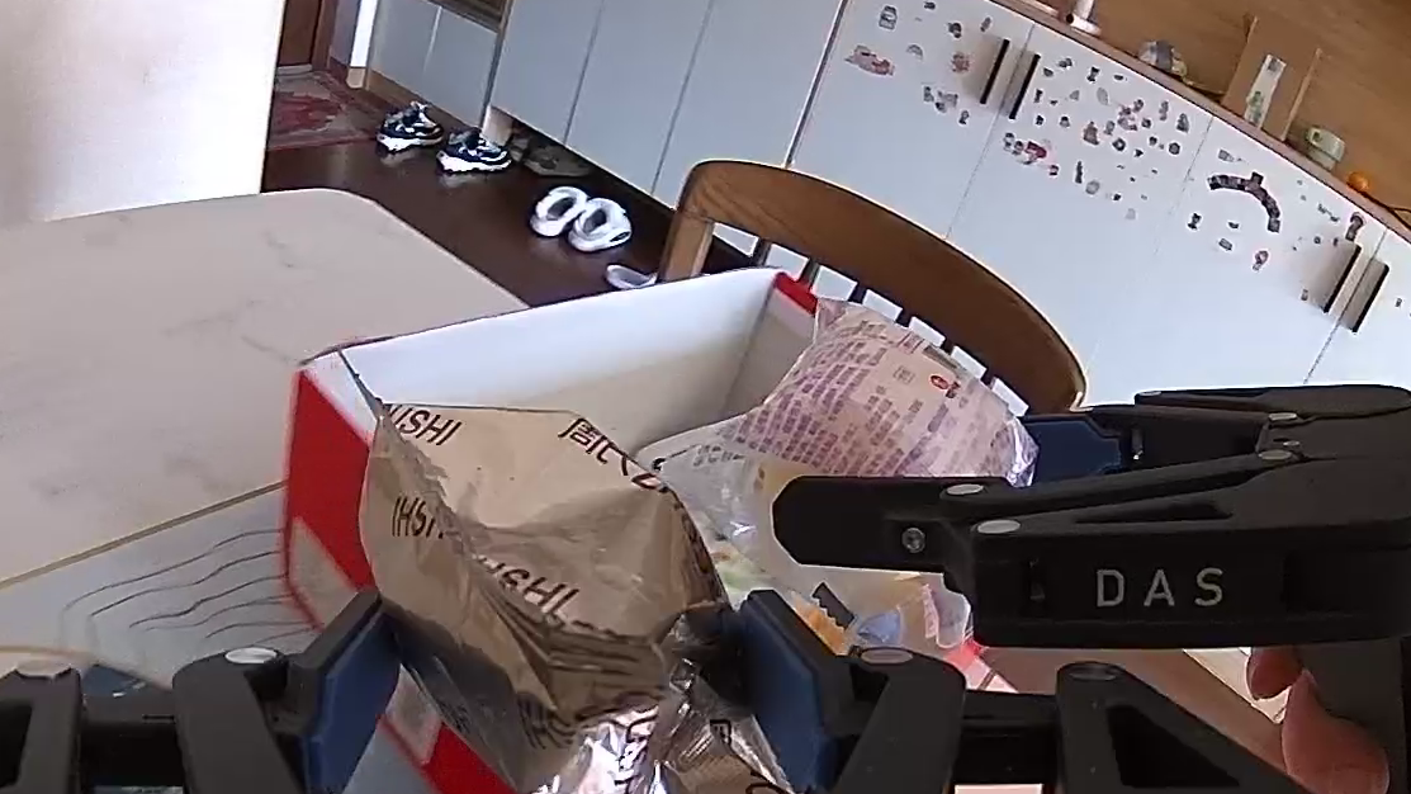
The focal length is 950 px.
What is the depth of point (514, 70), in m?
2.630
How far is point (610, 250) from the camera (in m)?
2.510
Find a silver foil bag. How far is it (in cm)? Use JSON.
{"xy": [553, 587], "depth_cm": 11.8}
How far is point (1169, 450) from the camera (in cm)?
19.6
